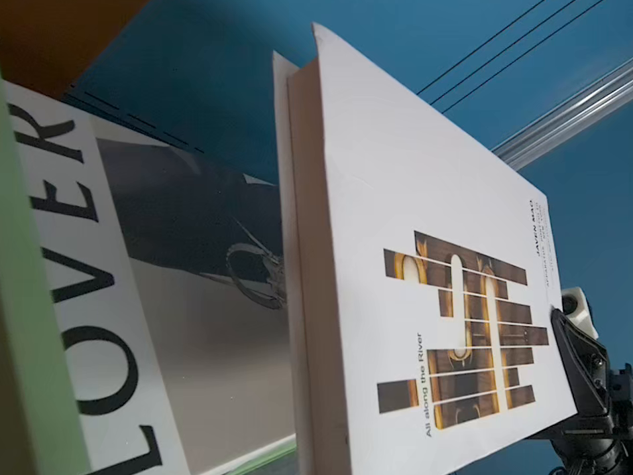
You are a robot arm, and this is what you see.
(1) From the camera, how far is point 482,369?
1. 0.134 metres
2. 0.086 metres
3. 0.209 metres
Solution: 3
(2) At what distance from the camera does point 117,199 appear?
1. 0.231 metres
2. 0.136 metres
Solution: 1
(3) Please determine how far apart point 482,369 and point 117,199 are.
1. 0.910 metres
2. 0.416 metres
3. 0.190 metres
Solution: 3
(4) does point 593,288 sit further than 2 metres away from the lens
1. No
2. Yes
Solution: 1
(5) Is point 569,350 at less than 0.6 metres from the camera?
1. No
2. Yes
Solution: 2
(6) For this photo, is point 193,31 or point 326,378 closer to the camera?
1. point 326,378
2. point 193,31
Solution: 1
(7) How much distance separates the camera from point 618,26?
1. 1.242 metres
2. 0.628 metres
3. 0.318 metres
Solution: 2
